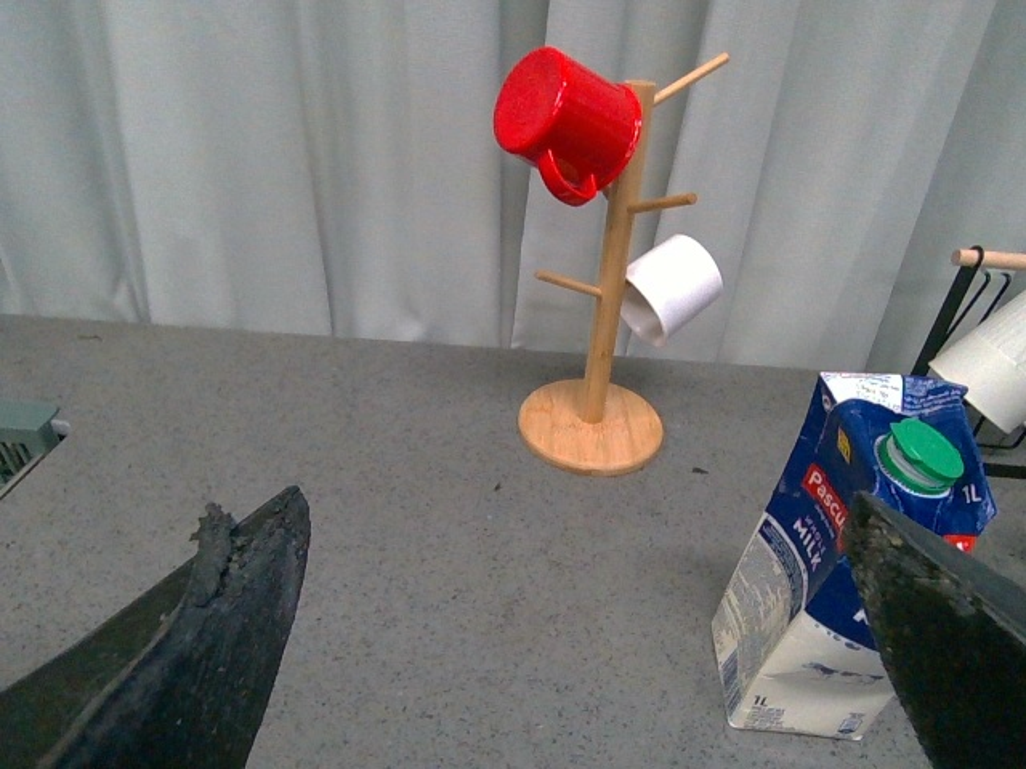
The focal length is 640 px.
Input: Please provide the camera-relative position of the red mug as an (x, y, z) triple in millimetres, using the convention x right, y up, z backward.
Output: (35, 163, -379)
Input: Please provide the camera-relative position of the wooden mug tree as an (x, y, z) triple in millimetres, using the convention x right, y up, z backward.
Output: (66, -28, -576)
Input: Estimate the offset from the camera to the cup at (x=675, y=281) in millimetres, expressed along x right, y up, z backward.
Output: (128, 88, -500)
